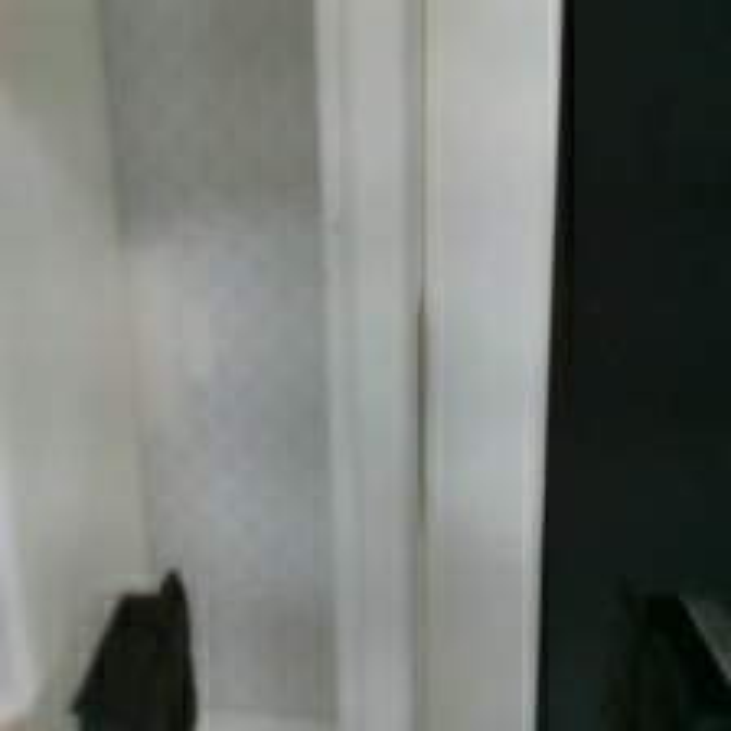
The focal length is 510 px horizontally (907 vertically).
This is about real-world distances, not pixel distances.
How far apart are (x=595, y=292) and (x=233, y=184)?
8.1 cm

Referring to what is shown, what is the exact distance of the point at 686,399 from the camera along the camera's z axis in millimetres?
110

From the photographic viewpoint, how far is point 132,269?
0.406 ft

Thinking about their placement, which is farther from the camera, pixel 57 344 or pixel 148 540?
pixel 148 540

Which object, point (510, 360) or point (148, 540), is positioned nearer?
point (510, 360)

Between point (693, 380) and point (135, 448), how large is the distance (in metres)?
0.129

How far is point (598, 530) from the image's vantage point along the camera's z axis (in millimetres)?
117

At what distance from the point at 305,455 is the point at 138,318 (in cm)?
4.4

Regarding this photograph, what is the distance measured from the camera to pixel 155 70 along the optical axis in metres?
0.116

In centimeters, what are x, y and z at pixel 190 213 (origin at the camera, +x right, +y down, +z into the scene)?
(-4.2, -1.9, 12.0)

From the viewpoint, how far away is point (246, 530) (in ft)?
0.427

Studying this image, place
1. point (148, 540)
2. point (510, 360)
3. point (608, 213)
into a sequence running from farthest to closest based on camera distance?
point (148, 540) → point (608, 213) → point (510, 360)

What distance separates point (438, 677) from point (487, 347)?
0.037 m

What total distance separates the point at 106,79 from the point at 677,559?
142mm

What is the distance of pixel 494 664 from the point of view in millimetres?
94

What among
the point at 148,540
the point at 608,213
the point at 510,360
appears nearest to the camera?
the point at 510,360

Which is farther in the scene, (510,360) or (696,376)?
(696,376)

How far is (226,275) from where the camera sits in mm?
121

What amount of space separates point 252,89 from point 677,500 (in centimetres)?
10.6

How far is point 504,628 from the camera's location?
93 mm

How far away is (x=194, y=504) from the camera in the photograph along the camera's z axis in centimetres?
13.1

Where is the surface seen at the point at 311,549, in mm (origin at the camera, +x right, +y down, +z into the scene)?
(-15, 27, 129)

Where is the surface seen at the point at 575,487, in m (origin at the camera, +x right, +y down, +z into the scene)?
(0.046, 0.016, 0.116)
